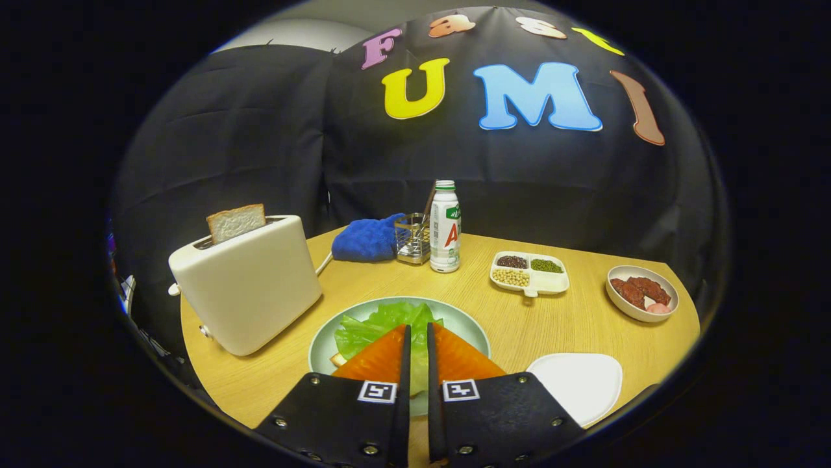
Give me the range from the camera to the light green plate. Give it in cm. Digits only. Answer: 19.7
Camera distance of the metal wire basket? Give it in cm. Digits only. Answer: 45.4
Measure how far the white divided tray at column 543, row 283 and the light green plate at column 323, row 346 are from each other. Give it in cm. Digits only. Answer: 36.7
